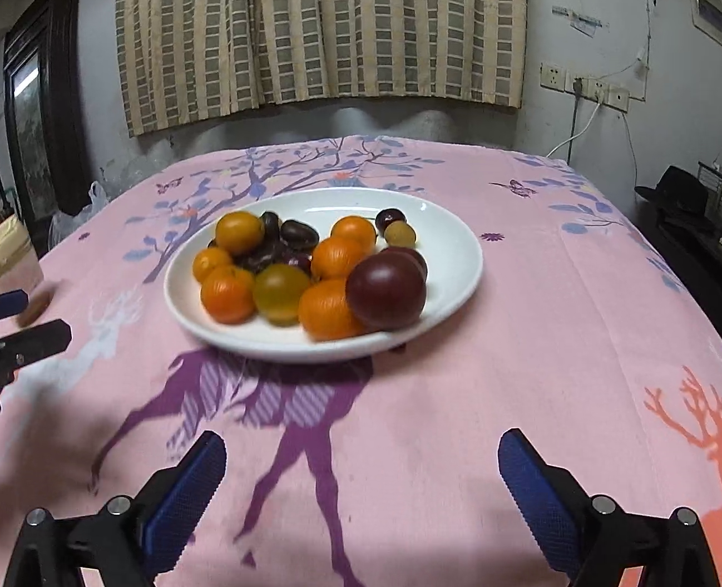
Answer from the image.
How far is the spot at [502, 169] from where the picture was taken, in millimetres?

539 millimetres

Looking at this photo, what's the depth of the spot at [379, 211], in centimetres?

35.8 centimetres

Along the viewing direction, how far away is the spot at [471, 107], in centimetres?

95.7 centimetres

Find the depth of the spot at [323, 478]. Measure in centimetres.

14.9 centimetres

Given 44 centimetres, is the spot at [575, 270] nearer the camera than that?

yes

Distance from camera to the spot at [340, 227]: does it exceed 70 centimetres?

no

